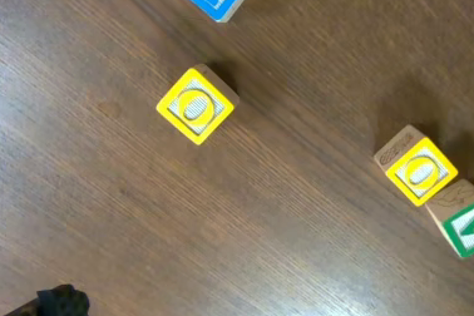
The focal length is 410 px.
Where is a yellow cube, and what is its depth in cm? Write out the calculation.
Pixel: (202, 99)
Opposite edges: (175, 83), (219, 122)
Size in pixels = √((219 − 175)² + (122 − 83)²) = 59 px
Physical size ≈ 3.0 cm
Distance from the camera = focal length × physical size / size in pixels = 410 × 3.0 / 59 = 20.8 cm
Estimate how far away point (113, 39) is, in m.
0.231
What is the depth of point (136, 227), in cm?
26.8
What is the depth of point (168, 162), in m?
0.254
